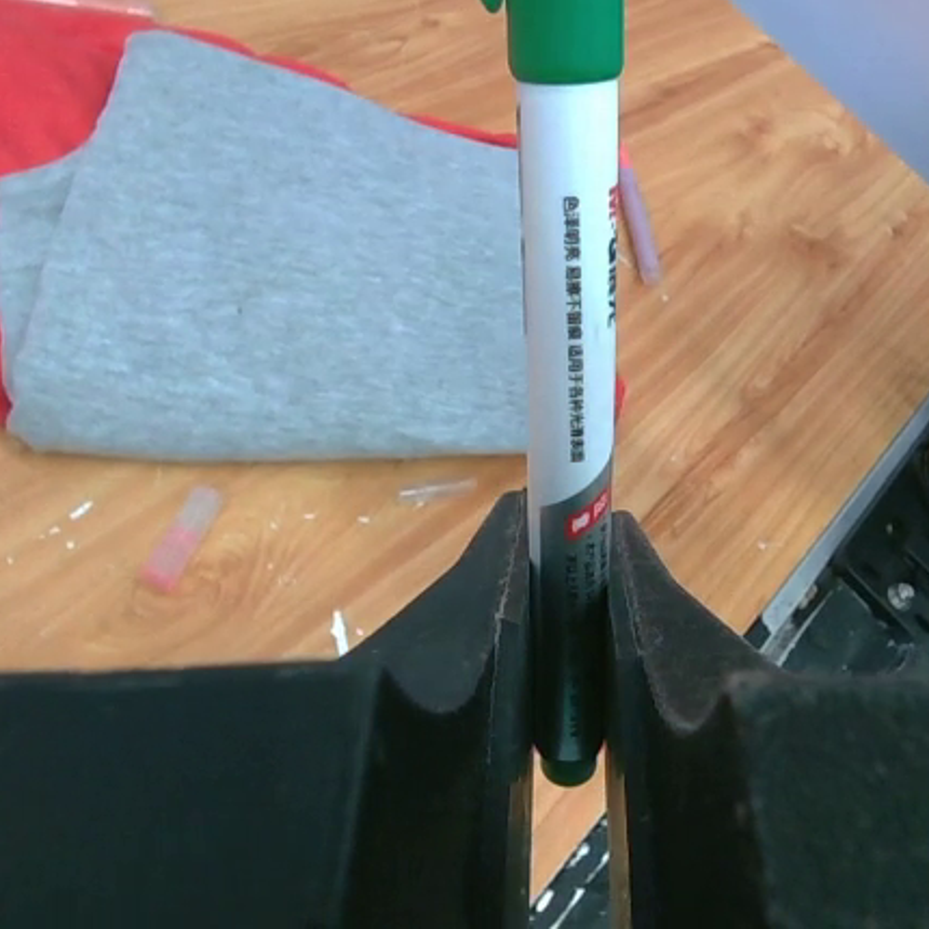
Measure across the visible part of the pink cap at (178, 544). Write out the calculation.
Real size: about 4.0 cm
Edges: (153, 587), (211, 489)
Size in the image = sqrt((211 - 153)^2 + (587 - 489)^2) = 114 px
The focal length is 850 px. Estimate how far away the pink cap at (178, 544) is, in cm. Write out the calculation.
Depth = focal length * real size / size in the image = 850 * 4.0 / 114 = 29.8 cm
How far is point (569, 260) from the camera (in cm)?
8.4
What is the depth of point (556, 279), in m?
0.085
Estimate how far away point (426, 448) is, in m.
0.340
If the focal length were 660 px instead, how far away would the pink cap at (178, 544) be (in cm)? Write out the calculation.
Depth = focal length * real size / size in the image = 660 * 4.0 / 114 = 23.2 cm
